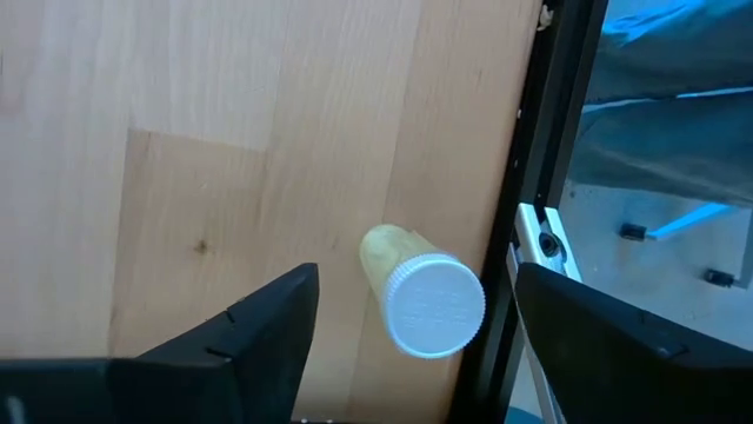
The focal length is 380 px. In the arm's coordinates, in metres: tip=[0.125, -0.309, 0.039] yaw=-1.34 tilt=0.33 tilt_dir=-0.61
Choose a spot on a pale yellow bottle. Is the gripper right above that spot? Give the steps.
Pale yellow bottle: at (422, 296)
Where the gripper would land: (414, 282)
Gap right in the picture ≈ -0.002 m
Gap up in the picture ≈ 0.000 m
Picture right, in the arm's axes = (cos(yaw), sin(yaw)) = (cos(-1.34), sin(-1.34)) = (0.229, -0.973)
Picture up, in the arm's axes = (-sin(yaw), cos(yaw)) = (0.973, 0.229)
Move = gap right * picture right + gap up * picture up = -0.002 * (0.229, -0.973) + 0.000 * (0.973, 0.229) = (0.000, 0.002) m
Target = tip + move = (0.125, -0.309) + (0.000, 0.002) = (0.125, -0.307) m
Distance to move = sqrt(0.000^2 + 0.002^2) = 0.002 m
Lined up (within 0.02 m)? 0.002 < 0.02, so yes
